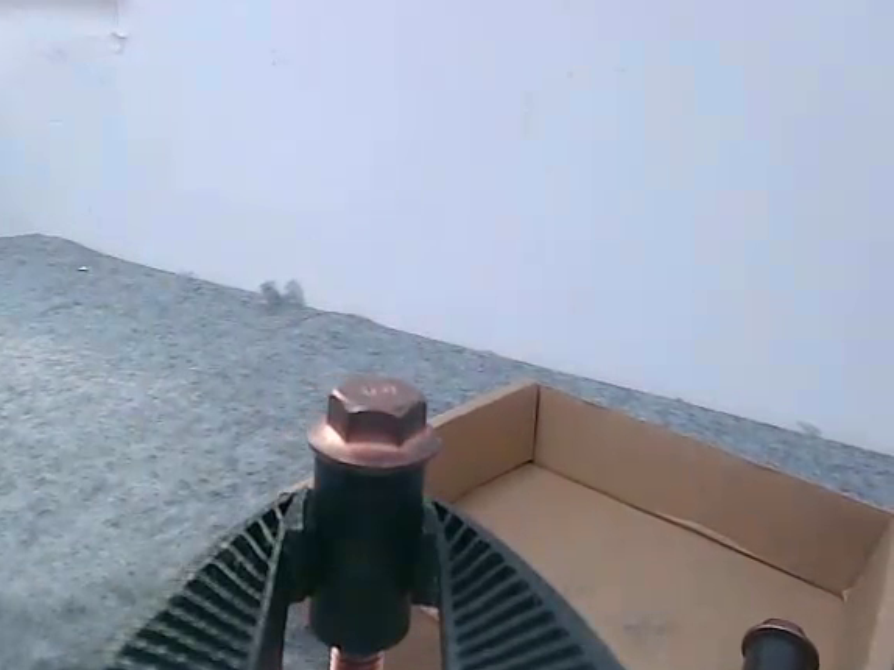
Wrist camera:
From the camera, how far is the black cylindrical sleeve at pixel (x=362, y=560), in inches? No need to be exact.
4 in
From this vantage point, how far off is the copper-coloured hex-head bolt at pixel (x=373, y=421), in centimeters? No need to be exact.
11 cm
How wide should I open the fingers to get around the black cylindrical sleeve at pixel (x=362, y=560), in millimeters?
16 mm
